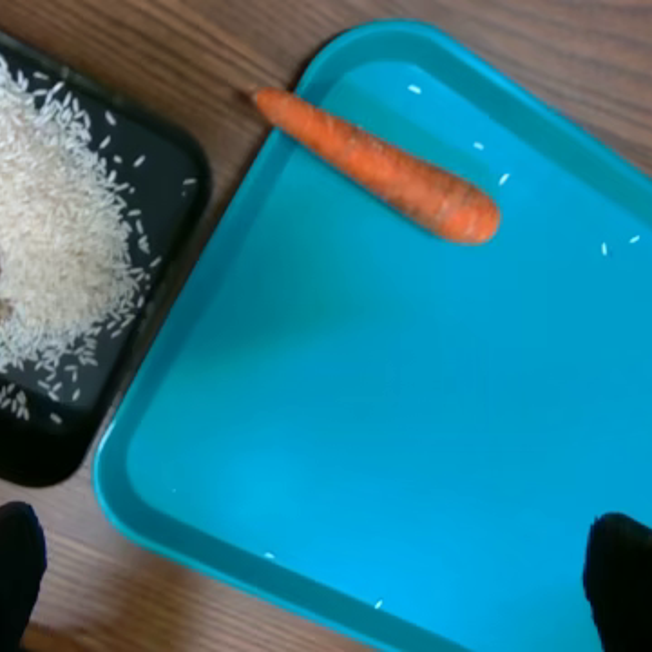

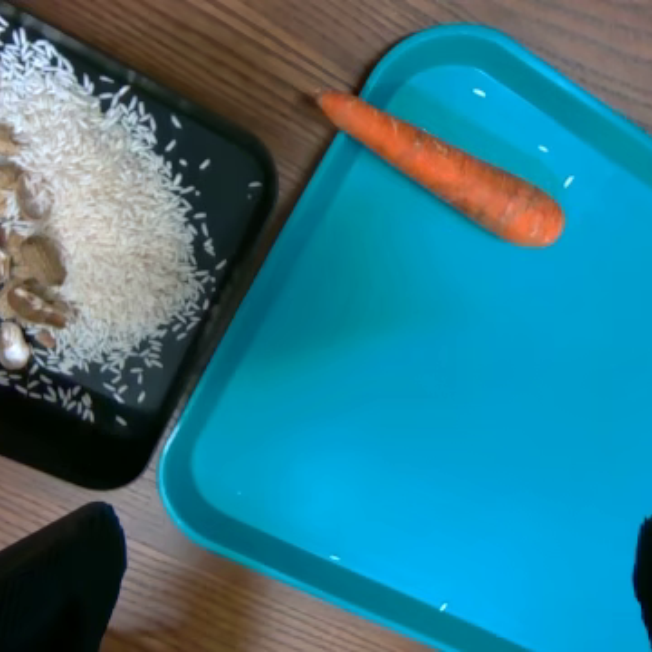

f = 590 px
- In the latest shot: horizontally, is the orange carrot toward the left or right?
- right
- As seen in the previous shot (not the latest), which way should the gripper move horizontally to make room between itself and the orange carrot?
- left
